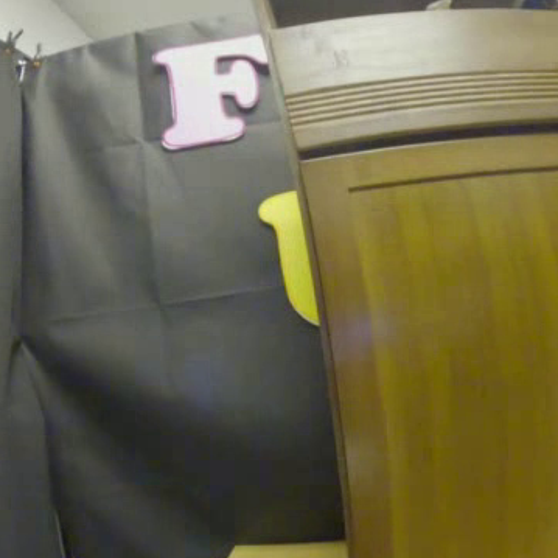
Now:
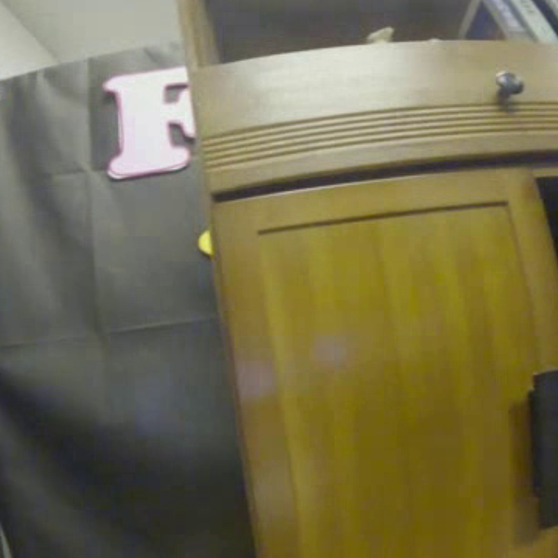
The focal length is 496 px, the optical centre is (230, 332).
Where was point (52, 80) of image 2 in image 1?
[98, 54]
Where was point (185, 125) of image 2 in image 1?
[240, 95]
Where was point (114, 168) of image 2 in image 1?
[168, 139]
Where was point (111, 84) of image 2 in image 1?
[160, 57]
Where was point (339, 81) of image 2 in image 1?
[417, 44]
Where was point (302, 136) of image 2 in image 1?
[385, 95]
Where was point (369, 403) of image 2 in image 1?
[464, 365]
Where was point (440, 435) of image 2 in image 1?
[533, 400]
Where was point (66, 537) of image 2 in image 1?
[123, 515]
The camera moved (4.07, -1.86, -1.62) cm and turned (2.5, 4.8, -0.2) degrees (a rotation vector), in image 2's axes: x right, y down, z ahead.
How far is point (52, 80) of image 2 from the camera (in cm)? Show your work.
In image 1: (98, 54)
Lens distortion: too large to triangulate
Depth by eye ≈ 111.9 cm
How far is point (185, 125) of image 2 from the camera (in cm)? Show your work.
In image 1: (240, 95)
Lens distortion: too large to triangulate
Depth by eye ≈ 106.8 cm
